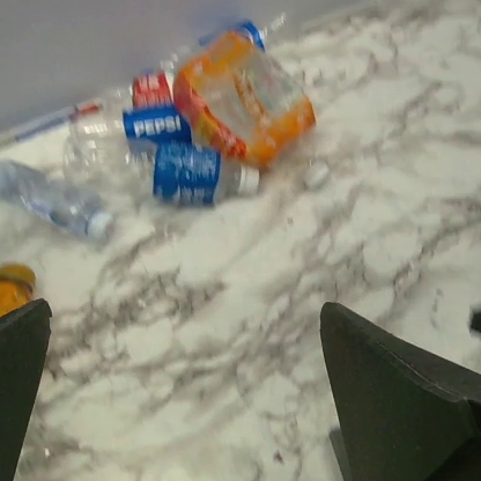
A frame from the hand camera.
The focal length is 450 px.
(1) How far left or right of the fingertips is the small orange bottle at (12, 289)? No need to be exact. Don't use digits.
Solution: Left seven inches
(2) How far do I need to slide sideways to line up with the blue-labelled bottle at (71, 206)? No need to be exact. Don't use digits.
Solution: Left five inches
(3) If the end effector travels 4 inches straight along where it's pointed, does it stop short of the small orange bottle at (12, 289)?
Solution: Yes
